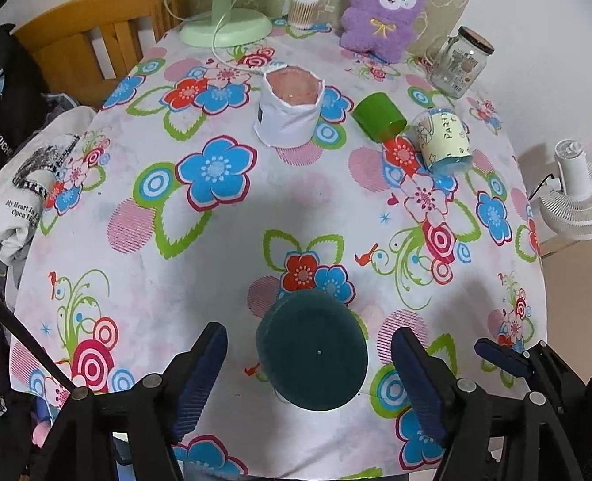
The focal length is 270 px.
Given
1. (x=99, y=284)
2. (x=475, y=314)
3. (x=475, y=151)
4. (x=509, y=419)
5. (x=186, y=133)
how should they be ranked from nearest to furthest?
(x=509, y=419), (x=99, y=284), (x=475, y=314), (x=186, y=133), (x=475, y=151)

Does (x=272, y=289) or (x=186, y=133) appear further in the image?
(x=186, y=133)

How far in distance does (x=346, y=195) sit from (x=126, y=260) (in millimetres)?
234

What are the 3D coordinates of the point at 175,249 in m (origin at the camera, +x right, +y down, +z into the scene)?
(-0.112, 0.007, 0.236)

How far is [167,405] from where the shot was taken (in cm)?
6.3

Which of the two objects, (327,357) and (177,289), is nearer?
(327,357)

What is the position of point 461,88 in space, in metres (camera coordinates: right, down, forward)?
(0.298, -0.287, 0.374)

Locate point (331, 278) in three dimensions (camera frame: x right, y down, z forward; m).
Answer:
(0.032, 0.035, 0.247)

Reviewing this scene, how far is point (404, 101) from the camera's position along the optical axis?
0.37 metres

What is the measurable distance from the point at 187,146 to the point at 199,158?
0.02 meters

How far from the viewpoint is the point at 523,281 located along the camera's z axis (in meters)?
0.28

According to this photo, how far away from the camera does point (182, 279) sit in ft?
0.75

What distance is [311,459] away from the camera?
0.18 m

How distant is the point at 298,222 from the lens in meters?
0.26

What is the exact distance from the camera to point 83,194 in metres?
0.24

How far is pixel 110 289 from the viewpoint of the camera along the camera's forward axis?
21.2cm

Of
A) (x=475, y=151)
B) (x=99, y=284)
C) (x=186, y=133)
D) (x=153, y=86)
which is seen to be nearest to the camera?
(x=99, y=284)

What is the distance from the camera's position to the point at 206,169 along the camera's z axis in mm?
271

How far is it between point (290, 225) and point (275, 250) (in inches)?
1.15

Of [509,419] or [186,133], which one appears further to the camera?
[186,133]

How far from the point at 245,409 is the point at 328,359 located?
0.13 meters

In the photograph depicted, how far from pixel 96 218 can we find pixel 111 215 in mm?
21

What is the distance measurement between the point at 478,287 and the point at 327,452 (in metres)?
0.25
